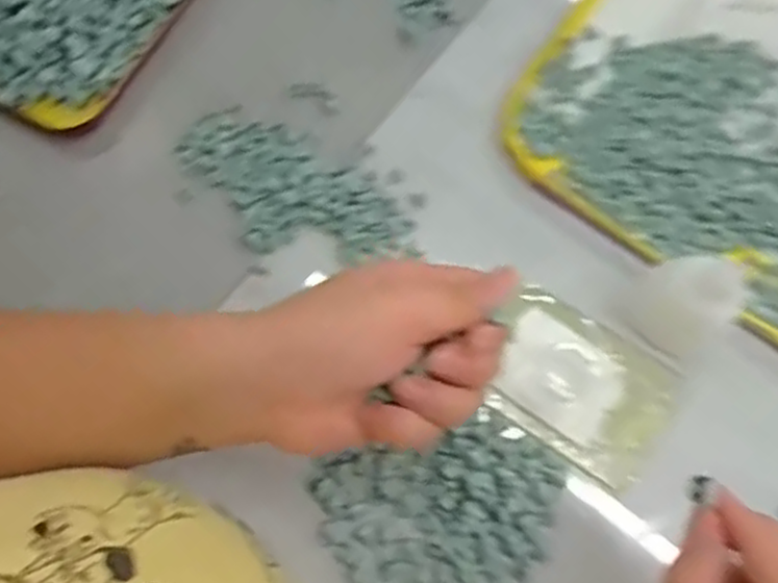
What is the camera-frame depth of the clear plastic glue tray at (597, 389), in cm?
39.3
